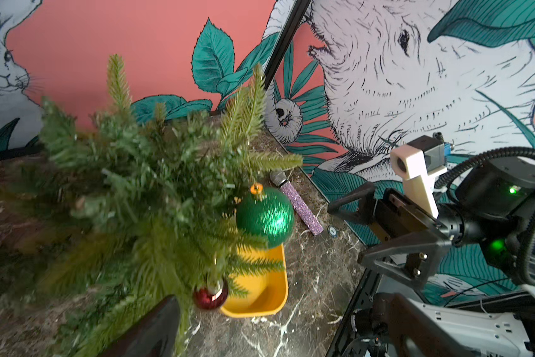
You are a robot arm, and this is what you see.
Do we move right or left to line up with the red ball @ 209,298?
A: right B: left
B: left
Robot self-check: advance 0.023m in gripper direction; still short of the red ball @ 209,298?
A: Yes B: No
A: Yes
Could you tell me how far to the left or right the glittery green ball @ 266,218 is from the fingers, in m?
Left by 0.015m.
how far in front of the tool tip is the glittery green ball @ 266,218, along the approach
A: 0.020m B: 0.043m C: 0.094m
C: 0.094m
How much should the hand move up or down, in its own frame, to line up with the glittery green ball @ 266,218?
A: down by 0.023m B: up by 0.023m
A: down by 0.023m
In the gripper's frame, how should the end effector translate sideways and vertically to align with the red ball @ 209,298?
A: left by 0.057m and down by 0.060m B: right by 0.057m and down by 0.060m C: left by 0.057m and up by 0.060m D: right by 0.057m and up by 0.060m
A: left by 0.057m and down by 0.060m
